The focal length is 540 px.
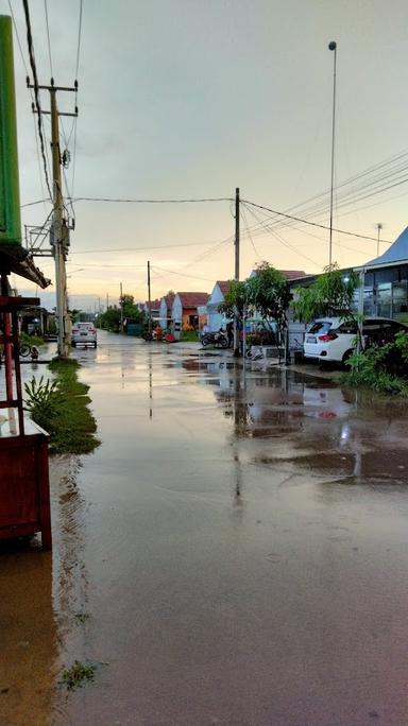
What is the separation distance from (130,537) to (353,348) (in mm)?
14067

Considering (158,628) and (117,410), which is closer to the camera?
(158,628)

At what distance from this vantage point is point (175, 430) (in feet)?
27.6

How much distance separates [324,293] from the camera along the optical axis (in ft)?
47.0

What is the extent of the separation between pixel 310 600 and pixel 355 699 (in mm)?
865

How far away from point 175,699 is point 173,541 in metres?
1.76

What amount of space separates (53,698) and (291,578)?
5.54 ft

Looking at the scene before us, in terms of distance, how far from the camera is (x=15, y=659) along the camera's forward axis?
107 inches

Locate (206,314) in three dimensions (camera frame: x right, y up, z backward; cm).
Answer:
(28, 514, -5731)

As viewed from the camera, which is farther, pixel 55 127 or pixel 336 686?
pixel 55 127

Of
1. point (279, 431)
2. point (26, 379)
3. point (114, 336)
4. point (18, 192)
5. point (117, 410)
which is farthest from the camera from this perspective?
point (114, 336)

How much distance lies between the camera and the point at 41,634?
2.96 metres

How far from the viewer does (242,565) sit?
148 inches

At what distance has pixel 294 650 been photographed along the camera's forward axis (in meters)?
2.79

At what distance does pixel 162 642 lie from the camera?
2855 mm

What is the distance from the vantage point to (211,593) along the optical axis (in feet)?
11.1

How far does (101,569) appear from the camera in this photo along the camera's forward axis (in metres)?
3.73

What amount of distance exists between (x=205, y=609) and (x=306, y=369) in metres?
15.6

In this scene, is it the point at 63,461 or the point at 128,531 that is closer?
the point at 128,531

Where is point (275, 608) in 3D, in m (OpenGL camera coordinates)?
(0.43, -1.46, -3.20)

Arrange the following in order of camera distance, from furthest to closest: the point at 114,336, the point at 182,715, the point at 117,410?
the point at 114,336 > the point at 117,410 > the point at 182,715

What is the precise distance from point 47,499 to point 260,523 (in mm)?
1760

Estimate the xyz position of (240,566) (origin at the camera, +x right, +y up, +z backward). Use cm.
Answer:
(25, -141, -374)
